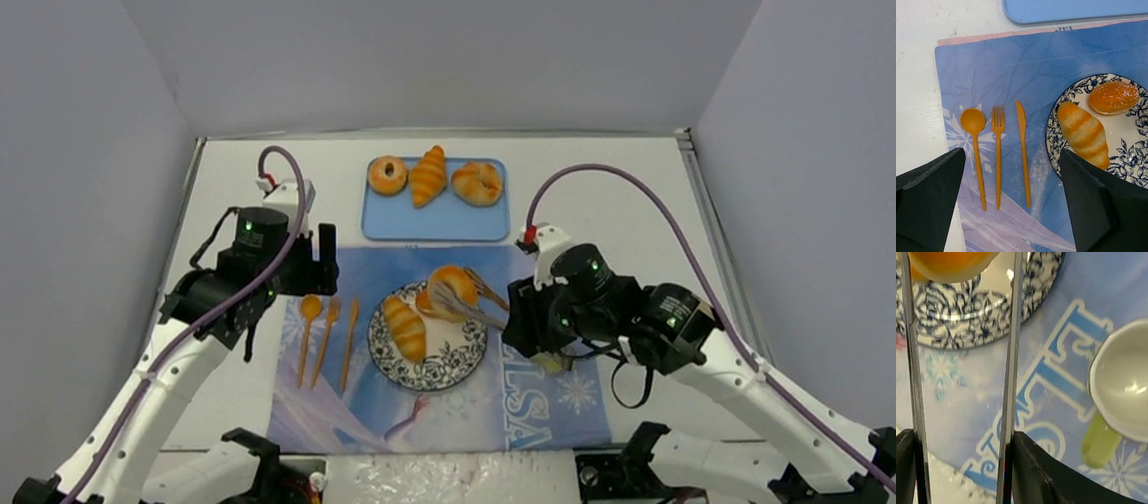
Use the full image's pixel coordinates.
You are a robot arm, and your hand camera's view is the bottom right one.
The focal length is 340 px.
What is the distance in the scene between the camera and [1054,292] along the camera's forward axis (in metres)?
0.34

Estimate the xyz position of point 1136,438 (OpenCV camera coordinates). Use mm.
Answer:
(75, 40, 240)

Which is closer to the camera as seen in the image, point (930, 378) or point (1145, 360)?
point (1145, 360)

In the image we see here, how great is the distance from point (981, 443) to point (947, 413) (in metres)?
0.05

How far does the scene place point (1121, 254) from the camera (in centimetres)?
33.6

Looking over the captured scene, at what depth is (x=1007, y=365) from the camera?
35.1 cm

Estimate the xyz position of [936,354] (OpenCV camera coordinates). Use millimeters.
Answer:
(-94, -25, 362)

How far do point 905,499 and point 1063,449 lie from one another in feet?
0.85

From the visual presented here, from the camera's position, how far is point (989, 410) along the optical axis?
1.184 feet

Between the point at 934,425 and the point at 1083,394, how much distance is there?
0.16 m

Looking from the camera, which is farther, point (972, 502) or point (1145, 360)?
point (972, 502)

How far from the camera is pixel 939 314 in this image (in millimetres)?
351

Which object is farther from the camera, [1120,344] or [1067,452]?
[1067,452]

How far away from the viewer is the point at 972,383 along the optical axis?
14.19 inches

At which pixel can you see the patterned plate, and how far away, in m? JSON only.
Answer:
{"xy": [974, 321], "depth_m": 0.347}

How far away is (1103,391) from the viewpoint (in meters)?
0.33

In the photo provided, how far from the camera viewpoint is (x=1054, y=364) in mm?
350

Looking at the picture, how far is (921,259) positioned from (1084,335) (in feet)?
0.69
